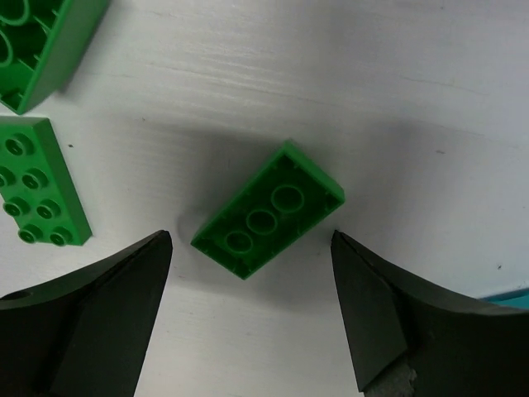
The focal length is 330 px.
Prompt: If you traced a finger across the picture starting from its right side, would it hit the green brick located at (45, 33) after the green lego located at (291, 194)?
Response: yes

Prompt: Which side of the photo, top or bottom, should a crop start from so that the green brick located at (45, 33) disappears before the green lego located at (291, 194)?
Response: top

Prompt: On a mirror-reversed display of this view, which side of the green lego located at (291, 194) would the green brick located at (45, 33) show up on, right or left?
Response: right

